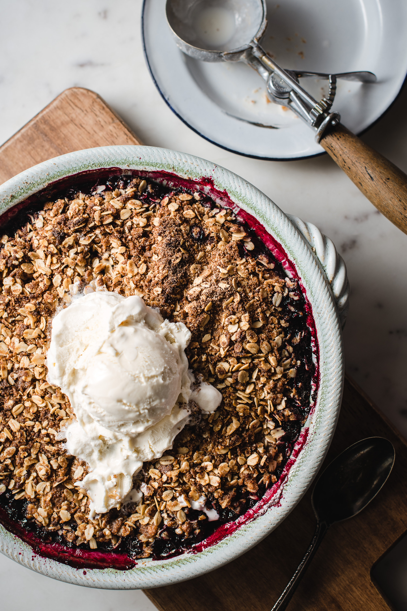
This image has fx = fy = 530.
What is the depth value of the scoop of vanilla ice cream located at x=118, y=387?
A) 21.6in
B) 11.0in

B) 11.0in

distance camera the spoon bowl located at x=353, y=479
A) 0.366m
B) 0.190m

A) 0.366m

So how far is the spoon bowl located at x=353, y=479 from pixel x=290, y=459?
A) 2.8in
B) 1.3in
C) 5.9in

A) 2.8in

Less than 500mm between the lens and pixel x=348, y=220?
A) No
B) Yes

B) Yes

